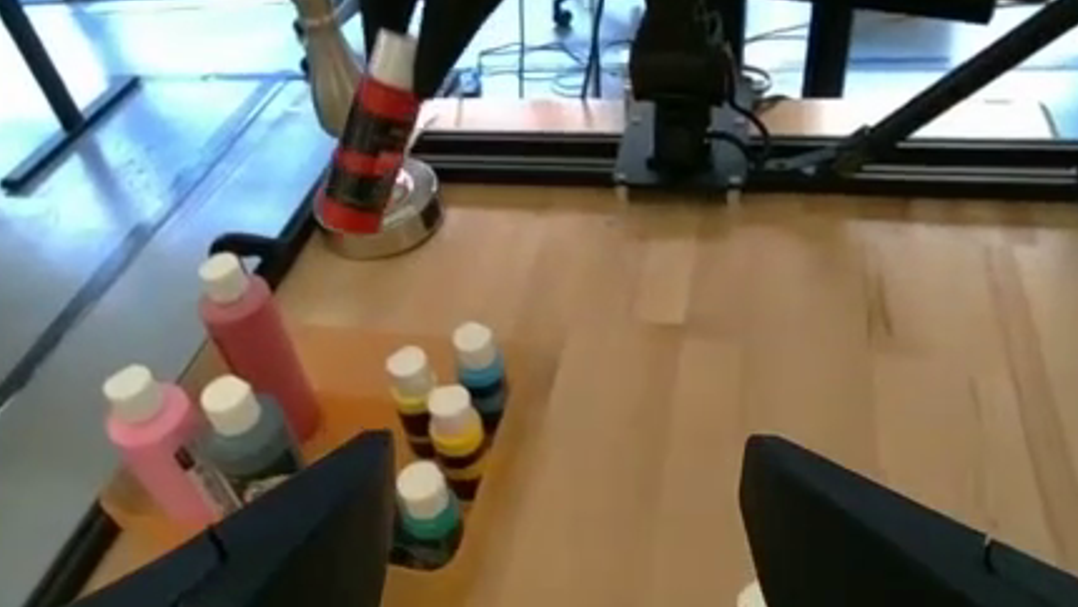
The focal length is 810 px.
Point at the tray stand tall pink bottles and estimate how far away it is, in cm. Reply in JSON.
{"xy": [256, 344], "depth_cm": 56.2}
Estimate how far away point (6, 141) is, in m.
3.030
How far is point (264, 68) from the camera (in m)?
3.192
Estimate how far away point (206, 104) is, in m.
3.043
